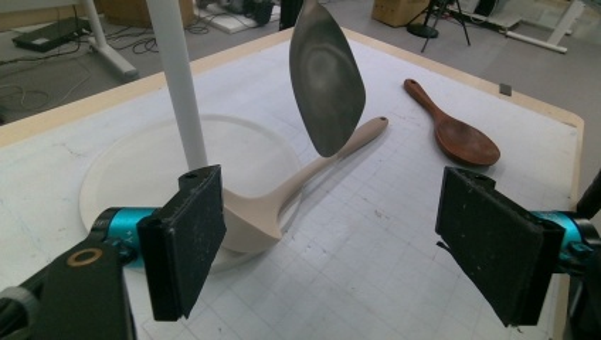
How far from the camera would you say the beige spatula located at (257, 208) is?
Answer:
Around 278 mm
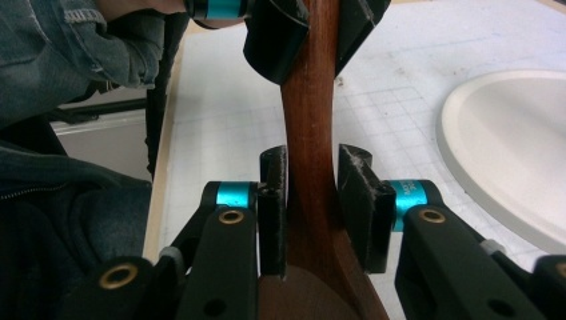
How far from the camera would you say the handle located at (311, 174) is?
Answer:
Around 85 mm
